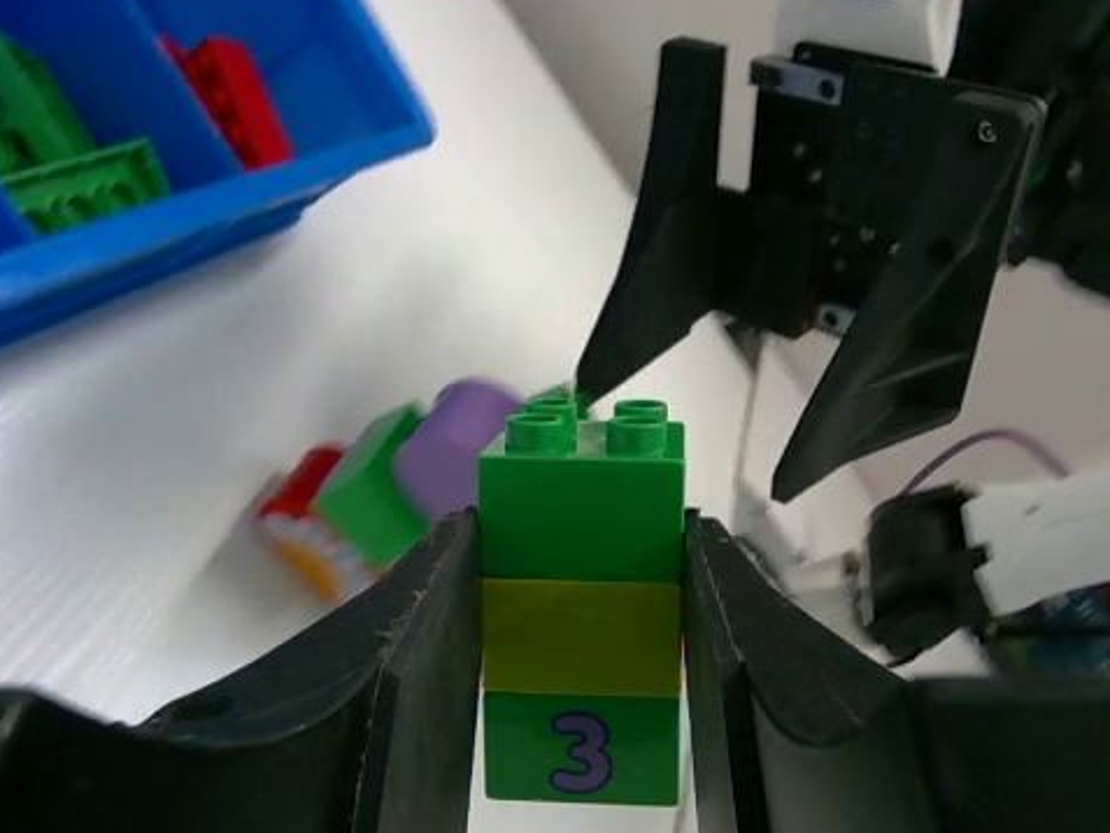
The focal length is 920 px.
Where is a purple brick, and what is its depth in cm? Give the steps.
Location: (438, 457)
Edge pixels: (421, 508), (483, 380)
Size in the image = √((483 - 421)² + (508 - 380)²) = 142 px
Real size ≈ 4.6 cm
Distance = focal length × real size / size in the image = 920 × 4.6 / 142 = 29.8 cm
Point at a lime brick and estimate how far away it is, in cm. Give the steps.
Location: (557, 636)
Edge pixels: (579, 692), (582, 582)
Size in the image = √((582 - 579)² + (692 - 582)²) = 110 px
Real size ≈ 1.8 cm
Distance = focal length × real size / size in the image = 920 × 1.8 / 110 = 15.1 cm
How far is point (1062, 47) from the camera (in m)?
0.305
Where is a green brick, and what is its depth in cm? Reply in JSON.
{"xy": [557, 748], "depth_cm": 14.6}
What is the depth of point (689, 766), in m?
0.496
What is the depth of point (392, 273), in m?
0.449
